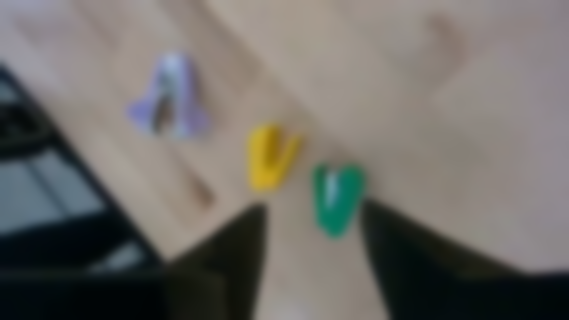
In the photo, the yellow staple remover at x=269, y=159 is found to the left of the gripper.
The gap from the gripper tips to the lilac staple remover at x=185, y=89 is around 4.7 in.
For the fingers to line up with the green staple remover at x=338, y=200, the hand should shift 0.7 in to the right.
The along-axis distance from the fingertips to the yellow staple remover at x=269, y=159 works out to 2.5 in.
